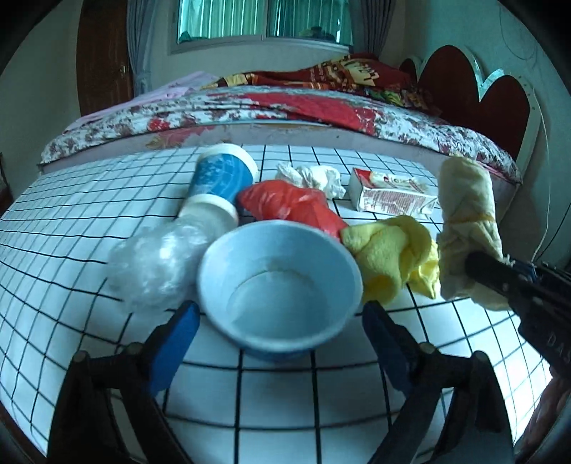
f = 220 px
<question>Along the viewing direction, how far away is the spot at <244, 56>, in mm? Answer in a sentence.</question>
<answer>The spot at <244, 56> appears at a camera distance of 1263 mm.</answer>
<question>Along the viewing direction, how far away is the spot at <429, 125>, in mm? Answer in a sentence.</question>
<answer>The spot at <429, 125> appears at a camera distance of 447 mm.</answer>
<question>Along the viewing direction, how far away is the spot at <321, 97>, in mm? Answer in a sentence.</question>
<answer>The spot at <321, 97> appears at a camera distance of 467 mm.</answer>
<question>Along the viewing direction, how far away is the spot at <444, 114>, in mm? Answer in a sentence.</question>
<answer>The spot at <444, 114> appears at a camera distance of 856 mm.</answer>
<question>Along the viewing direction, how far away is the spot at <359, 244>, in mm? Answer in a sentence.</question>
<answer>The spot at <359, 244> appears at a camera distance of 140 mm.</answer>
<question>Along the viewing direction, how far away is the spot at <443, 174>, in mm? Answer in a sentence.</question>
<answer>The spot at <443, 174> appears at a camera distance of 119 mm.</answer>
